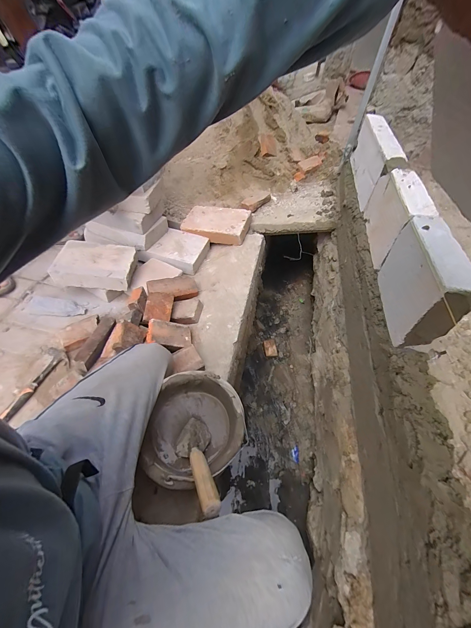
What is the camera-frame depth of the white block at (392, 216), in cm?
78.7
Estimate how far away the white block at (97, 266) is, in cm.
106.9
